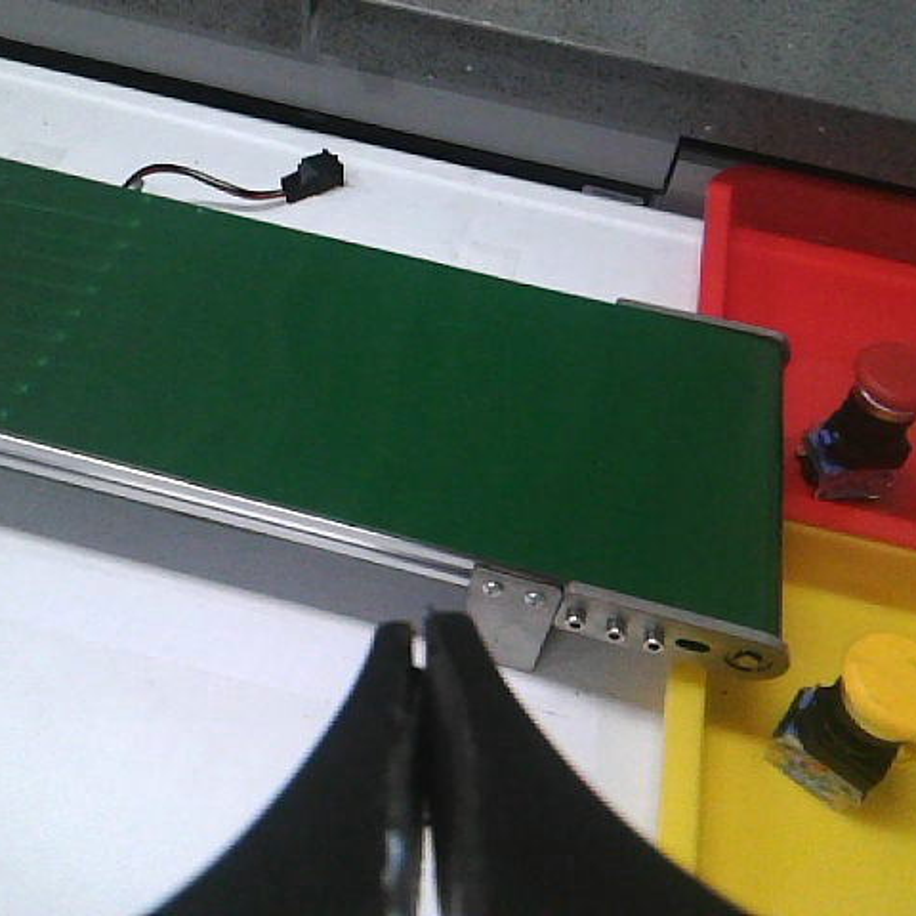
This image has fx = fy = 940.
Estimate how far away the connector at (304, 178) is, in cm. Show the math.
Physical size ≈ 3.7 cm
Edges: (283, 187), (340, 164)
Size in pixels = √((340 − 283)² + (187 − 164)²) = 61 px
Depth = focal length × physical size / size in pixels = 940 × 3.7 / 61 = 57.0 cm
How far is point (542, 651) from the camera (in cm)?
39.6
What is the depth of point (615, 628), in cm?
33.6
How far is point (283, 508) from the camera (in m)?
0.34
